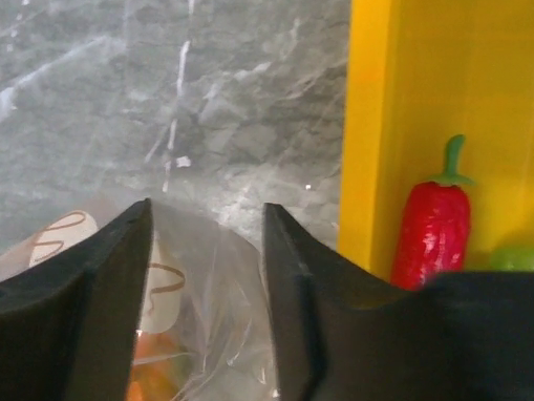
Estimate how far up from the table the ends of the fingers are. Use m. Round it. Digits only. 0.09
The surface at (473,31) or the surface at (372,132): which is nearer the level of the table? surface at (473,31)
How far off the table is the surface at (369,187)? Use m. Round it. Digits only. 0.06
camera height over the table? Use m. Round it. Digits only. 0.22
